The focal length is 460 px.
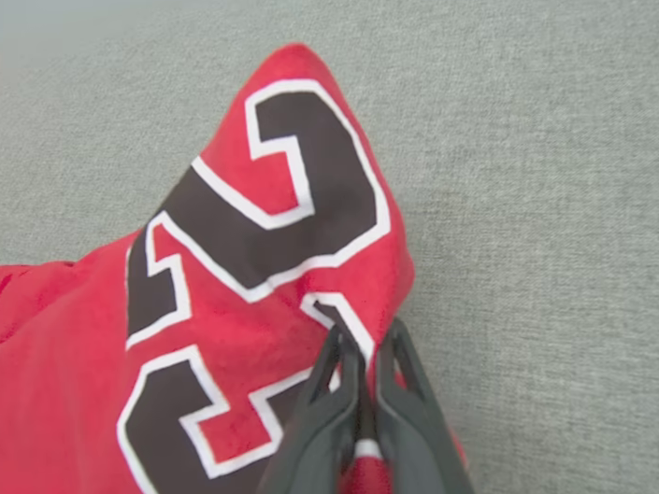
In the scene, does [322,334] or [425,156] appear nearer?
[322,334]

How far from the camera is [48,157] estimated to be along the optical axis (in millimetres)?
287

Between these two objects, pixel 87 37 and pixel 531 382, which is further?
pixel 87 37

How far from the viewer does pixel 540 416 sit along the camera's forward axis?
4.64 inches

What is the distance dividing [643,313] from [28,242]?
273 mm

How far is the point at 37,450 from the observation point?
6.09 inches

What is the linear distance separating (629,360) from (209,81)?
24.0cm

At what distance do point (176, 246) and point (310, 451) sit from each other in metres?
0.055

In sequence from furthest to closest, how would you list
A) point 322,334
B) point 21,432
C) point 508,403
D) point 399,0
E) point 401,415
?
point 399,0 → point 21,432 → point 508,403 → point 322,334 → point 401,415

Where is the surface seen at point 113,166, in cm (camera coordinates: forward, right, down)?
(25.4, -11.4, -4.2)

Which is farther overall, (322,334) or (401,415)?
(322,334)

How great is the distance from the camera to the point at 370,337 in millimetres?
86

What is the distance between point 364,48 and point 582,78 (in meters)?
0.104

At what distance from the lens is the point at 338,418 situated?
0.235ft

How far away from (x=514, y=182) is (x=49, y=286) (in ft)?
0.617

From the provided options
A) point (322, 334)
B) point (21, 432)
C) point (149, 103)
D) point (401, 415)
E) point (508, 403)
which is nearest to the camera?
point (401, 415)

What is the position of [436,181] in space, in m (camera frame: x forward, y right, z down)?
(0.168, 0.039, -0.024)

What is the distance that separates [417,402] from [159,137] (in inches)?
8.69

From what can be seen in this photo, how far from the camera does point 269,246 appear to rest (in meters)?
0.093

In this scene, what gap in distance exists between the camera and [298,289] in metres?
0.094

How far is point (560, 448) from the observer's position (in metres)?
0.113

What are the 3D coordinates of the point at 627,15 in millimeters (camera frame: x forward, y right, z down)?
(178, 120, -94)

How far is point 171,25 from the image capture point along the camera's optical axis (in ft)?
1.088
